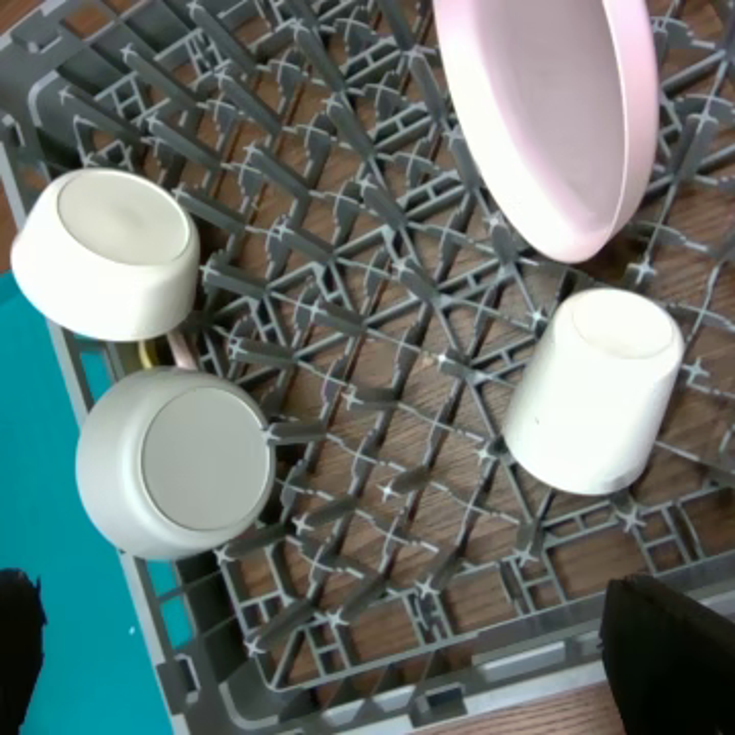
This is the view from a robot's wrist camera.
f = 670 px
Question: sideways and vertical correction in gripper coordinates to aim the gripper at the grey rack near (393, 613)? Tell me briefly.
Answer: Go 4.4 centimeters to the right and 24.1 centimeters down.

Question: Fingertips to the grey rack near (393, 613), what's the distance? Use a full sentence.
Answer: From the end effector fingertips to the grey rack near (393, 613) it is 34.2 centimeters.

